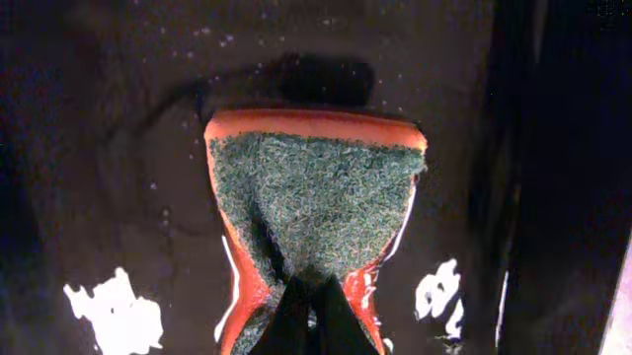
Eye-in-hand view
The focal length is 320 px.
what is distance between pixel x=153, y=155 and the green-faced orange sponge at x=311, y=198 2.1 inches.
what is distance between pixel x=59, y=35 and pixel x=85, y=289 3.3 inches.
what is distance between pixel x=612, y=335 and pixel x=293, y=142 5.7 inches.
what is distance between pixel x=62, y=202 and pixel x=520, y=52 6.1 inches.
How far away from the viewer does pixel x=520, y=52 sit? 3.9 inches.
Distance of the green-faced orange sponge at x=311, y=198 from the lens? 3.6 inches.
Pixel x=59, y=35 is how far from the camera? 3.6 inches.
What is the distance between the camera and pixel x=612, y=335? 4.9 inches.
